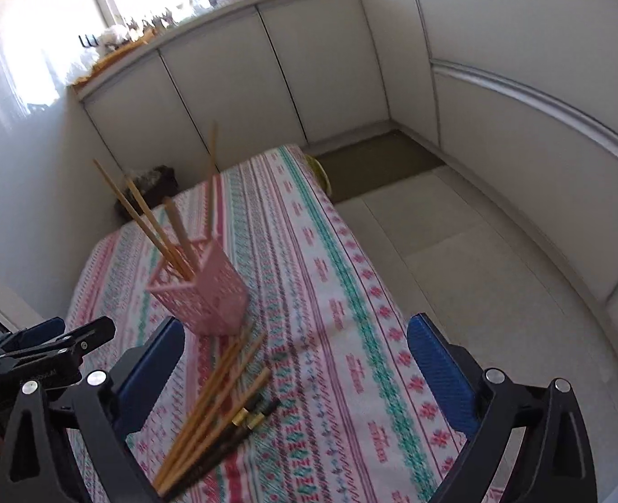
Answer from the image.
**Question:** The spot at (357, 421) or the spot at (244, 378): which one is farther away from the camera? Use a full sentence.
**Answer:** Between the spot at (357, 421) and the spot at (244, 378), the one lying at greater depth is the spot at (244, 378).

**Question:** From where this photo was taken, how far away is the spot at (222, 359), in cm? Use a full sentence.
**Answer:** From the viewpoint of this photo, the spot at (222, 359) is 28.9cm away.

**Question:** Could you estimate how far the spot at (85, 169) is from the camera, in cm? Use a full sentence.
**Answer:** Relative to the camera, the spot at (85, 169) sits at a depth of 74.7cm.

**Question:** The spot at (96, 177) — depth, in cm? Use a full sentence.
**Answer:** The camera sees the spot at (96, 177) at a depth of 81.6cm.

**Question:** How far does the camera sit from the spot at (384, 396), in cm? Use a full sentence.
**Answer:** The photo places the spot at (384, 396) at a depth of 22.0cm.

**Question:** how far away is the spot at (204, 95) from the camera in this shot
Measure in cm. Use a full sentence.
**Answer:** The depth of the spot at (204, 95) is 90.7cm.

**Question:** What's the distance between the spot at (85, 169) and the spot at (357, 421), in cm? Use a full sentence.
**Answer:** The distance separating the spot at (85, 169) and the spot at (357, 421) is roughly 111.2cm.

